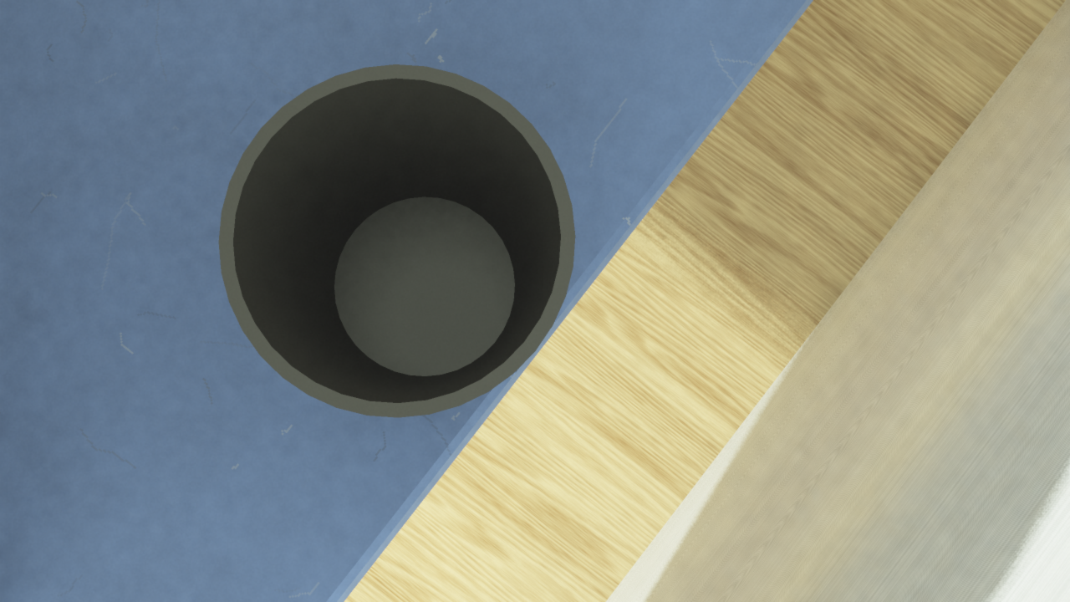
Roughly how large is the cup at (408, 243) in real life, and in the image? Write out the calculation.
Real span ≈ 7.4 cm
Opposite edges: (225, 197), (568, 283)
Span in the image = sqrt((568 - 225)^2 + (283 - 197)^2) = 354 px
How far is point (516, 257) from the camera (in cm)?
43.2
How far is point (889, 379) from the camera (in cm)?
57.1
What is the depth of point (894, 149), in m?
1.061
